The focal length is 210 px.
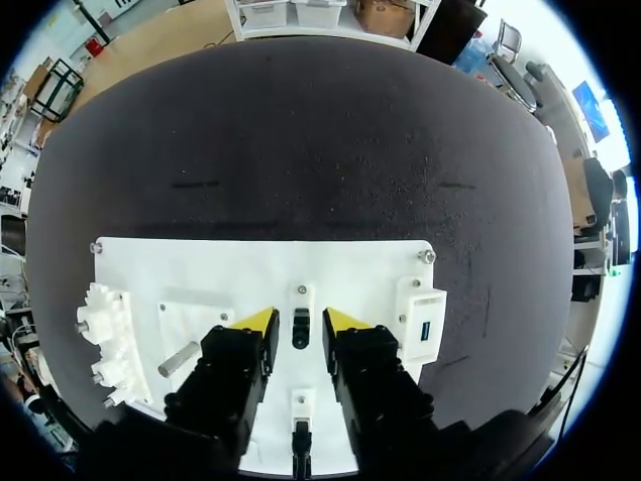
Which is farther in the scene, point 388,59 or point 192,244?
point 388,59

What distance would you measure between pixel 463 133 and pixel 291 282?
0.686 feet

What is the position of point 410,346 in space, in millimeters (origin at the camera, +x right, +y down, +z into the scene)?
(56, 66, 113)

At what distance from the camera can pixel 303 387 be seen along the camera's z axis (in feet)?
0.413

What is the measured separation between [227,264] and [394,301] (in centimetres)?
11.1

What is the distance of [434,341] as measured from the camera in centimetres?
11.3

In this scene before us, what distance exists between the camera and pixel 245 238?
0.446 ft

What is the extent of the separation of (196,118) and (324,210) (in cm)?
13.6

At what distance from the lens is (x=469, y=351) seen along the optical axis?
145 millimetres

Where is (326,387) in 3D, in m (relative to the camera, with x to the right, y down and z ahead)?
(0.006, 0.106, 0.127)

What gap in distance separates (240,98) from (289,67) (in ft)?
0.183

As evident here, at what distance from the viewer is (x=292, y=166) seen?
5.56 inches

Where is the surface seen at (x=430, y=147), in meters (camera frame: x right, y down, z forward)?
(0.094, -0.077, 0.151)

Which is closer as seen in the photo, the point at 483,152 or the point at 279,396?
the point at 279,396

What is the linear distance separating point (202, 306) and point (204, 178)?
9.0cm

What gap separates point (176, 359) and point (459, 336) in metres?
0.214

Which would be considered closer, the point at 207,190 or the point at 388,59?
the point at 207,190

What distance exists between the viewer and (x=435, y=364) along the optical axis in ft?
0.466

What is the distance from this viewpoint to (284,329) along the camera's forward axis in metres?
0.128

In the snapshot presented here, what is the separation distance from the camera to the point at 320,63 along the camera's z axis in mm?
149

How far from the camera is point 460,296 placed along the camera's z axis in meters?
0.147
